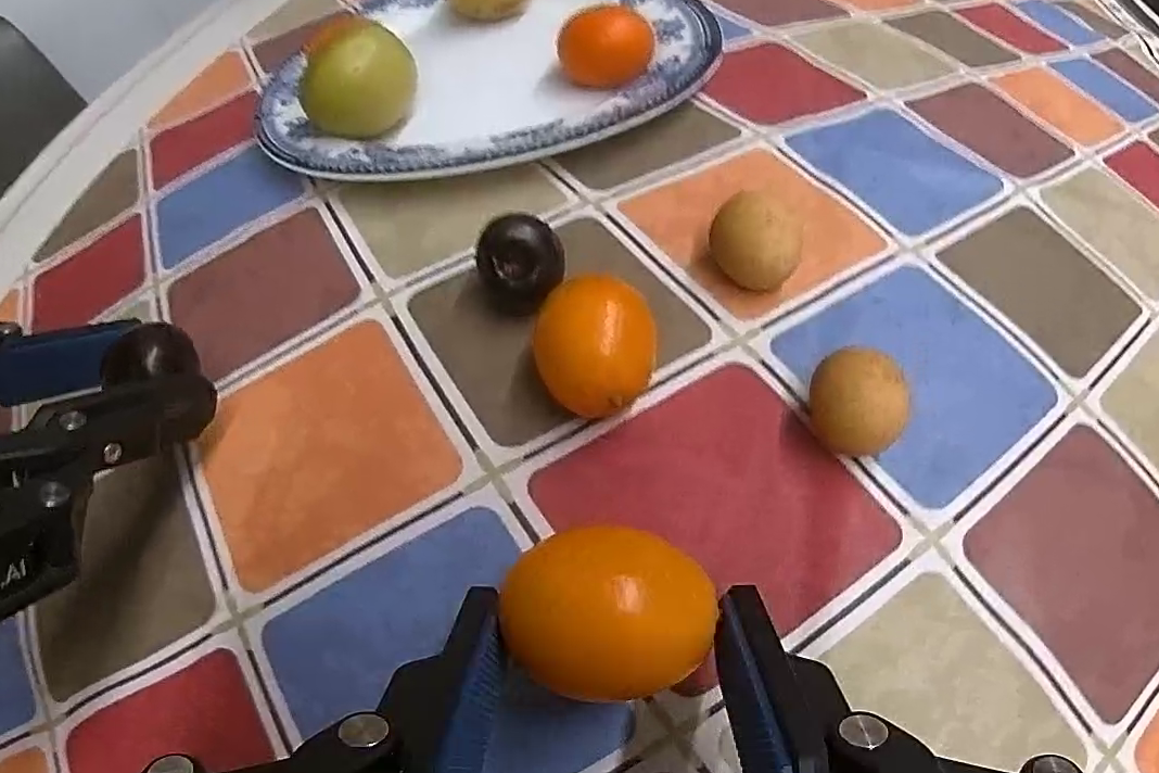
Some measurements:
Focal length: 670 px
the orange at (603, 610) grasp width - 3.5 centimeters.
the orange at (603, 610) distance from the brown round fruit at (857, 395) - 8.3 centimeters.
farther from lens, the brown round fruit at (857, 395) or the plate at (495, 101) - The plate.
